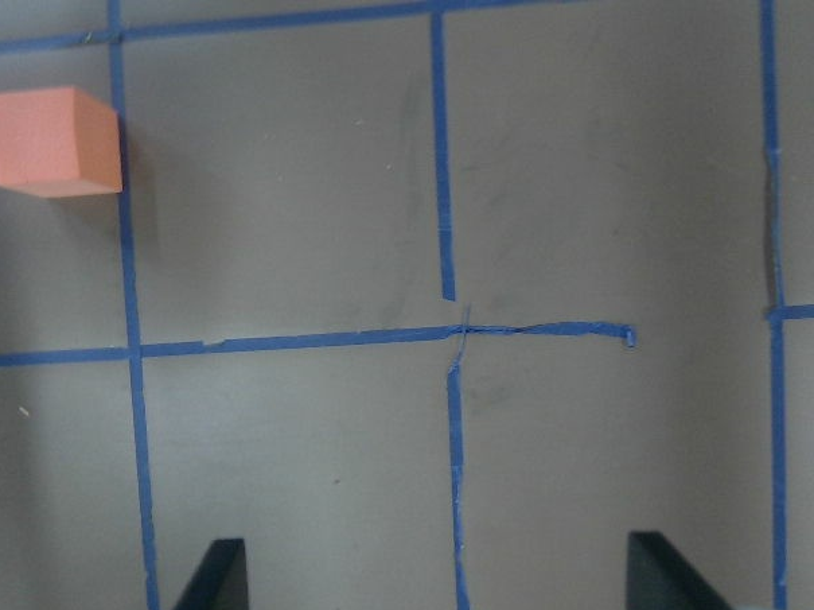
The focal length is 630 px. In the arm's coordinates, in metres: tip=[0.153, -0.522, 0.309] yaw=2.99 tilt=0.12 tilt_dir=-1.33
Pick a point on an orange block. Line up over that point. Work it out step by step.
Orange block: pixel (55, 138)
Where the gripper would land: (425, 403)
Offset right in the picture ≈ -0.243 m
Offset up in the picture ≈ 0.189 m
Picture right, in the arm's axes = (cos(yaw), sin(yaw)) = (cos(2.99), sin(2.99)) = (-0.989, 0.151)
Picture up, in the arm's axes = (-sin(yaw), cos(yaw)) = (-0.151, -0.989)
Move = offset right × picture right + offset up × picture up = -0.243 × (-0.989, 0.151) + 0.189 × (-0.151, -0.989) = (0.212, -0.224) m
Target = tip + move = (0.153, -0.522) + (0.212, -0.224) = (0.365, -0.746) m
Distance to move = √(0.212² + (-0.224)²) = 0.308 m
Lined up before the move (within 0.02 m)? 0.308 ≥ 0.02, so no
